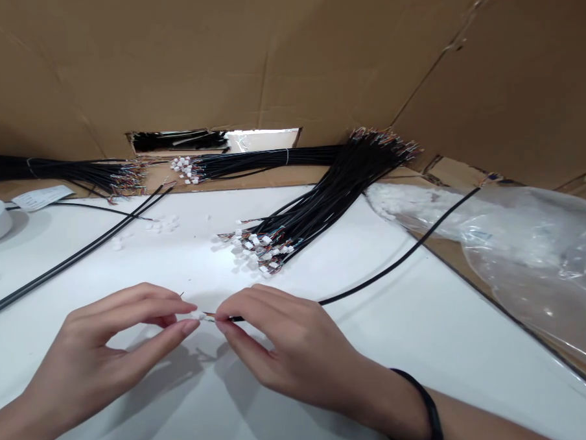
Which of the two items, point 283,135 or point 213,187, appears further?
point 283,135

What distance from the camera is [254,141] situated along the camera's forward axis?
62.3 centimetres

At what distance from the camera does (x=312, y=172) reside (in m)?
0.509

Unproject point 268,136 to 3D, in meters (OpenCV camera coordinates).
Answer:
(-0.076, -0.345, 0.653)

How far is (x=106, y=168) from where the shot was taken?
12.66 inches

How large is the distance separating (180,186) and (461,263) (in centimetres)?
47.2

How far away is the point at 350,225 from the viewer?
389 millimetres

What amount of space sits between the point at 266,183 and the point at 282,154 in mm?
112

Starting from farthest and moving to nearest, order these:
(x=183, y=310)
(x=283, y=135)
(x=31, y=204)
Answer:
(x=283, y=135) → (x=31, y=204) → (x=183, y=310)

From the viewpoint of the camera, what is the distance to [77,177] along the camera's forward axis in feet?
0.996

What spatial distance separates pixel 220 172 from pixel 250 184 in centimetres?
7.5

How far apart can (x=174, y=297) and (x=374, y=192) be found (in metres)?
0.433

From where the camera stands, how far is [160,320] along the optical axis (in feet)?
0.498

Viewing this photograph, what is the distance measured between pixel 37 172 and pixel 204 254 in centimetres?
42.2

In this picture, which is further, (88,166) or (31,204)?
(88,166)

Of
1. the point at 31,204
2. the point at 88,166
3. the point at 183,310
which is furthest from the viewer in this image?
the point at 88,166

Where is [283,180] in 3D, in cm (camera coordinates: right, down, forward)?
(-2.1, -11.5, 46.3)

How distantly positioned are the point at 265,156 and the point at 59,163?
42.7 cm

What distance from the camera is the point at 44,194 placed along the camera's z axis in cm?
25.9

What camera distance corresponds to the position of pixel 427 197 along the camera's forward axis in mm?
481

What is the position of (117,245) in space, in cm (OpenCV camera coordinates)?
(-25.1, 4.9, 23.8)

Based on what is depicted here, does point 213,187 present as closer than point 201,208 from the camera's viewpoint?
No

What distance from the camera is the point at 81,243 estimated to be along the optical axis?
220 millimetres
